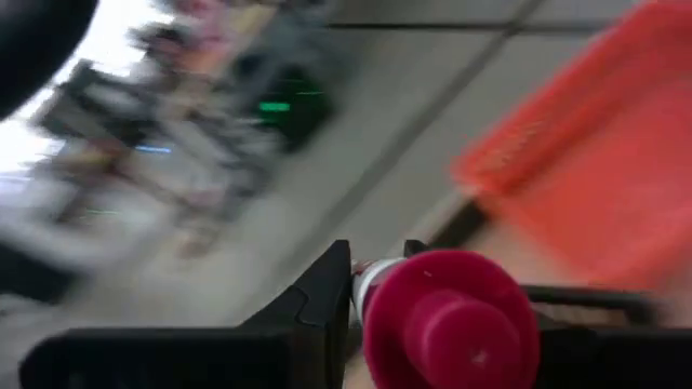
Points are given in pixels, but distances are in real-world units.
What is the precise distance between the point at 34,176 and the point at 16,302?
126.8cm

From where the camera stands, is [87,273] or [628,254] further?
[87,273]

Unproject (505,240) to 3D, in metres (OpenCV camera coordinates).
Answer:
(0.106, 0.029, 0.236)

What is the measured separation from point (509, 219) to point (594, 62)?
11.7 cm

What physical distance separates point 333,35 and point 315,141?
1940 millimetres

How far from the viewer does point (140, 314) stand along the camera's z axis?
3012 millimetres

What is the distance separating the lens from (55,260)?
314.6cm

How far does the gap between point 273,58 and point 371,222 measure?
192.5 centimetres

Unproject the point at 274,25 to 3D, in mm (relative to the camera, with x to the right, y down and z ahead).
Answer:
(-617, -1434, 2899)

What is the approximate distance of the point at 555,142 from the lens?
230 mm

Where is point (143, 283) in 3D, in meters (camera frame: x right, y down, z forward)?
(-1.999, 0.839, 3.387)

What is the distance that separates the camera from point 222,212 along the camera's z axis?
3.15m

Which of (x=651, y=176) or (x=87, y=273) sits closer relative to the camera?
(x=651, y=176)

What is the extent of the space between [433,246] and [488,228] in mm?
41

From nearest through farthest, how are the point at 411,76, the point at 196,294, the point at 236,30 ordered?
the point at 411,76, the point at 196,294, the point at 236,30

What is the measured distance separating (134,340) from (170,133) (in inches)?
125.50

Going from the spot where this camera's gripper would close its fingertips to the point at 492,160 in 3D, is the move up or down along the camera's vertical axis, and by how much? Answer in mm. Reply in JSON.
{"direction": "up", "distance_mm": 43}

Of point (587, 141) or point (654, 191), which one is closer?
point (654, 191)

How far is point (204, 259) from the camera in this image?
280.2 cm

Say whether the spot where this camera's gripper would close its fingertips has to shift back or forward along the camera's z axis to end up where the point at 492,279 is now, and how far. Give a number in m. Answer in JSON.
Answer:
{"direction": "back", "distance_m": 0.062}

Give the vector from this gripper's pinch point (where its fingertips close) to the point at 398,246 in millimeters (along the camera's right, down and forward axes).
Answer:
(208, 196, 1418)

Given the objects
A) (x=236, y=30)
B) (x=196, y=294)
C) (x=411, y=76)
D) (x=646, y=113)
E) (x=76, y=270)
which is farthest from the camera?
(x=76, y=270)

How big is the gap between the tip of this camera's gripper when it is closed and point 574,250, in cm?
15.2

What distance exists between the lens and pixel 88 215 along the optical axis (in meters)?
3.04

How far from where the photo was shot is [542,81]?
5.042 ft

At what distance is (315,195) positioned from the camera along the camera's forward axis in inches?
89.55

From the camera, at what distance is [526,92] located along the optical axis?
5.128 ft
